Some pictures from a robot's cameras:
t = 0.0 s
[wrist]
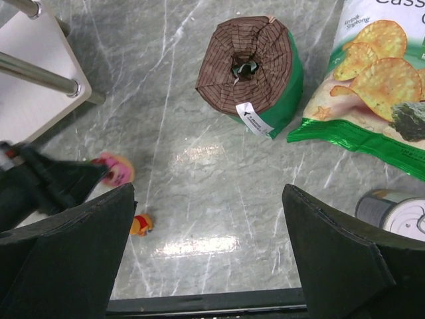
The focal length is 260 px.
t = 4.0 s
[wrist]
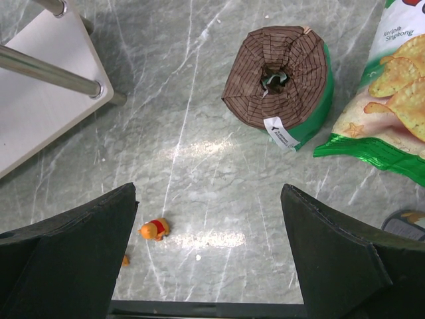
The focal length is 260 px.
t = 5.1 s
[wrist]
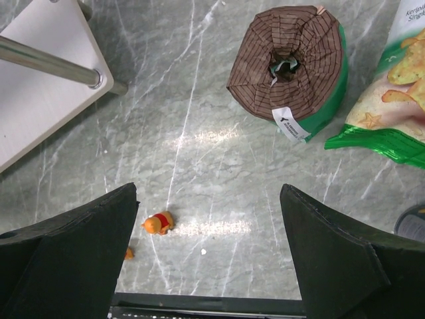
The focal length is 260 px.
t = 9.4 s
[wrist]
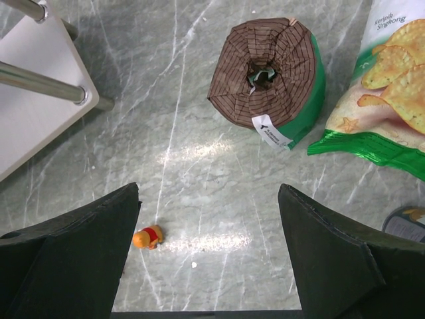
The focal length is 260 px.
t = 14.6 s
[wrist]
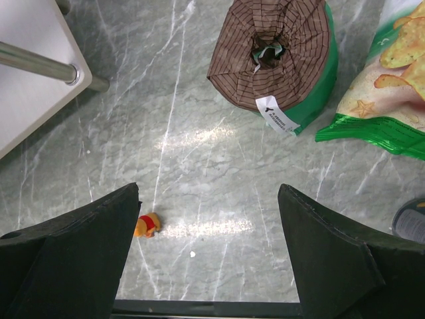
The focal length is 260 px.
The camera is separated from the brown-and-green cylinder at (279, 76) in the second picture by 12in.
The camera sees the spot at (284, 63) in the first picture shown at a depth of 11in.
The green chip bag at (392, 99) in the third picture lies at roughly 10in from the camera.
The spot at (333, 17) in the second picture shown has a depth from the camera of 15in.
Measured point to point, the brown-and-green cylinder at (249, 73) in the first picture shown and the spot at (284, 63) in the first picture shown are 2in apart.
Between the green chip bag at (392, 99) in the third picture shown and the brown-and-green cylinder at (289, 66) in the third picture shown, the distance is 4in.
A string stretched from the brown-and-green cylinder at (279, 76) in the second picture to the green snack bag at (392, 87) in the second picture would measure 5in.
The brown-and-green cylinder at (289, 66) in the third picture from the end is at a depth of 11in.
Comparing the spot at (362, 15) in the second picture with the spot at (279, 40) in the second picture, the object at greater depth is the spot at (362, 15) in the second picture.
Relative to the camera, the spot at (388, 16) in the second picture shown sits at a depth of 12in.
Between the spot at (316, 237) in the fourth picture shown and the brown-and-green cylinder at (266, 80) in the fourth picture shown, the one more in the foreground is the spot at (316, 237) in the fourth picture shown.
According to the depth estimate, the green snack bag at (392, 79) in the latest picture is 9in from the camera.
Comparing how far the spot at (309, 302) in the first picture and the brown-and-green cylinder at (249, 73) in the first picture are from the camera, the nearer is the spot at (309, 302) in the first picture.
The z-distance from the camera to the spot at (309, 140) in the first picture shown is 15in.
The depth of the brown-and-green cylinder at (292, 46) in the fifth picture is 9in.
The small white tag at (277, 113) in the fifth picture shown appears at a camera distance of 10in.
